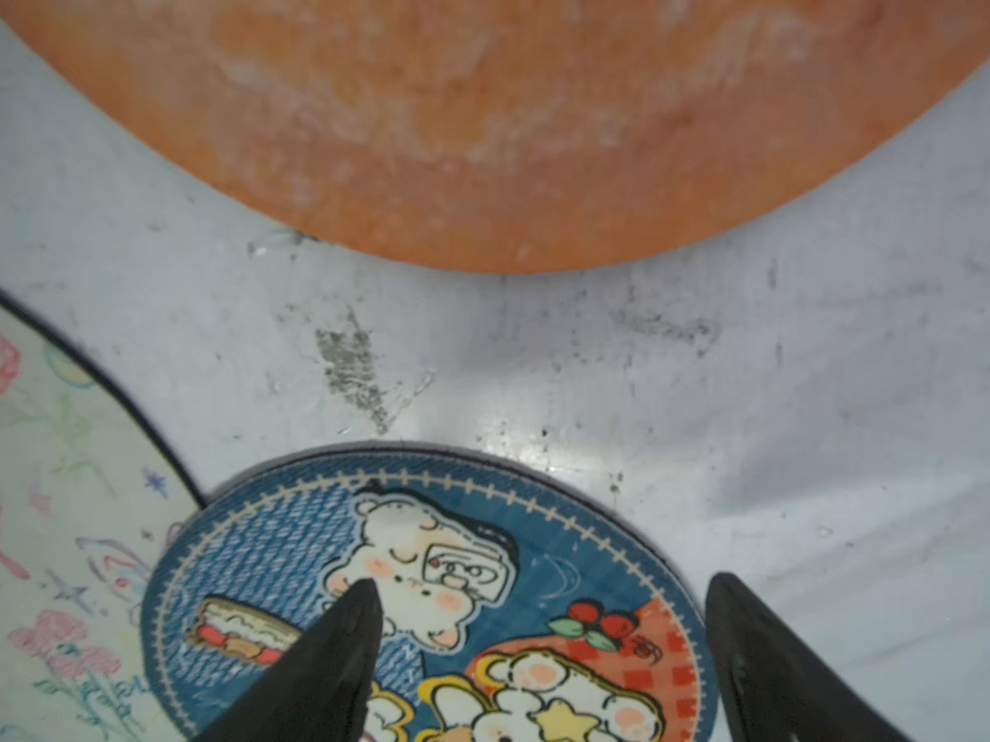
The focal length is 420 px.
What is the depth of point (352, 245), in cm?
8.2
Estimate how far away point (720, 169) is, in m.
0.08
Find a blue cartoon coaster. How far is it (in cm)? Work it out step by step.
Pixel: (545, 632)
Edge pixels: (146, 593), (685, 593)
Size in pixels = 685 - 146 = 539 px
Physical size ≈ 16.3 cm
Distance = focal length × physical size / size in pixels = 420 × 16.3 / 539 = 12.7 cm
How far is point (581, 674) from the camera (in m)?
0.13
